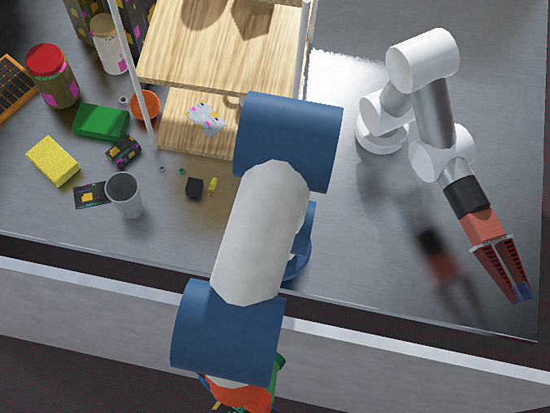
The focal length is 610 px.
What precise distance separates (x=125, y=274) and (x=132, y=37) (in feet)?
3.128

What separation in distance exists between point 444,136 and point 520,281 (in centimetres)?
29.7

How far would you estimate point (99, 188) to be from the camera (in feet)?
4.312

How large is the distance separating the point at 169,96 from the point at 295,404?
1074mm

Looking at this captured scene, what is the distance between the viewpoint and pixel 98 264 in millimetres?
2089

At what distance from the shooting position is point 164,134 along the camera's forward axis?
4.437 feet

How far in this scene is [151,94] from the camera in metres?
1.345

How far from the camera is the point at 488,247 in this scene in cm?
114.6

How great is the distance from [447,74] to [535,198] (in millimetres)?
412

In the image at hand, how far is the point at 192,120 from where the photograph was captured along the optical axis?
1.368 m

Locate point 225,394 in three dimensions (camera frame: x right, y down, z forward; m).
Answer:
(-0.061, 0.232, 0.758)

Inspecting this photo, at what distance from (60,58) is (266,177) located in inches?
31.20

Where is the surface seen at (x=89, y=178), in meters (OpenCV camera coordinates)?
(-0.405, -0.062, 1.324)

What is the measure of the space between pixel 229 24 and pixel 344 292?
1.869 ft

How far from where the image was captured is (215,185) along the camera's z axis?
132.2 cm

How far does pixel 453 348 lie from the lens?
202.8cm

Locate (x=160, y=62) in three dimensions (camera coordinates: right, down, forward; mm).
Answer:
(-211, -263, 1118)

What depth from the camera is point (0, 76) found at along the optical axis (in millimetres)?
1397
